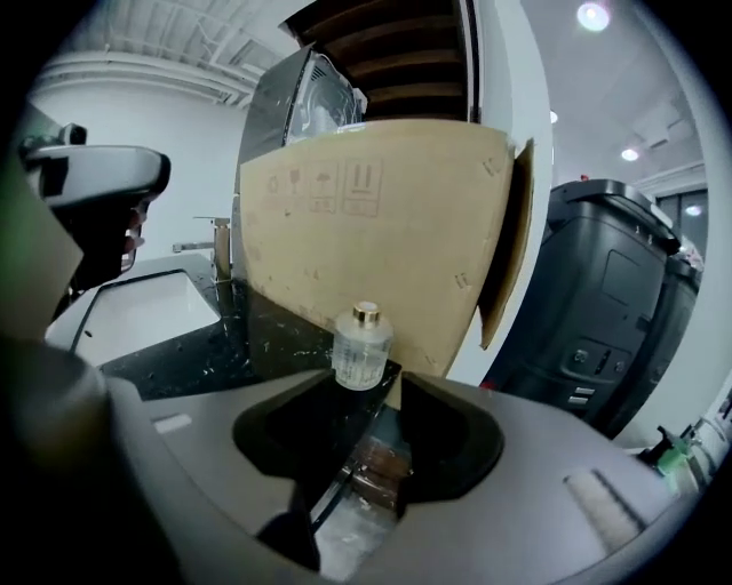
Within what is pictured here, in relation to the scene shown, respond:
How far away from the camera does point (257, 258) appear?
1.155 ft

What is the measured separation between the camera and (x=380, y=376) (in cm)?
19.6

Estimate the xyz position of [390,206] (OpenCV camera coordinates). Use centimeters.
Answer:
(2.5, -9.6, 18.8)

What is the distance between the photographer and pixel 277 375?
18.4cm

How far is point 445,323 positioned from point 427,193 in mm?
157

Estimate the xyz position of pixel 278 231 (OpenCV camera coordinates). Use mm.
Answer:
(-166, -105, 287)

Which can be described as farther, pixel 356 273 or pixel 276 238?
pixel 276 238

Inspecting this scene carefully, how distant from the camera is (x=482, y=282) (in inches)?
7.13

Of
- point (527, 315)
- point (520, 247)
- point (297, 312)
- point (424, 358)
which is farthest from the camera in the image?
point (527, 315)

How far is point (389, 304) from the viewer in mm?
233

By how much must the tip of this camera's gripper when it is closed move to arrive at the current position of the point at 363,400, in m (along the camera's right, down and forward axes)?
(0.000, 0.076, 0.071)

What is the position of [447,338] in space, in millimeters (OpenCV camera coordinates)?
(103, 66, 210)

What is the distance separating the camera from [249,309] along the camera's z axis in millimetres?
307

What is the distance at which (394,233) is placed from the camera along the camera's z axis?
0.650 feet

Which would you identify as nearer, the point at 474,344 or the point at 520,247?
the point at 520,247

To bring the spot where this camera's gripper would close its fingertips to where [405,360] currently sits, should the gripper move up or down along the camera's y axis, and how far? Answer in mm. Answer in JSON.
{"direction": "down", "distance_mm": 56}

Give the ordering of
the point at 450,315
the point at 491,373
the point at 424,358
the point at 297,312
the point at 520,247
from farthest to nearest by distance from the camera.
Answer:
the point at 491,373
the point at 297,312
the point at 424,358
the point at 450,315
the point at 520,247

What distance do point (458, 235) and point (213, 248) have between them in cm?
52.0

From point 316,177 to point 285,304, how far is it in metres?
0.260

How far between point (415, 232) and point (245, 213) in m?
0.383

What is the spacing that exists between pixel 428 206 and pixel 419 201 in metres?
0.011

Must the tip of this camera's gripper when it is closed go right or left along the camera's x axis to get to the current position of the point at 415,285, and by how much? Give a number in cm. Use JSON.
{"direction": "right", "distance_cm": 6.4}

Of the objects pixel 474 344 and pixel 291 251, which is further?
pixel 474 344

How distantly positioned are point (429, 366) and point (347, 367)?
127mm

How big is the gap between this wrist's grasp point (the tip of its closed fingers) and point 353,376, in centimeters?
8.7

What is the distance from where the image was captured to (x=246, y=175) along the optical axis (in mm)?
290

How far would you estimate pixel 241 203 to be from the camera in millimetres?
327
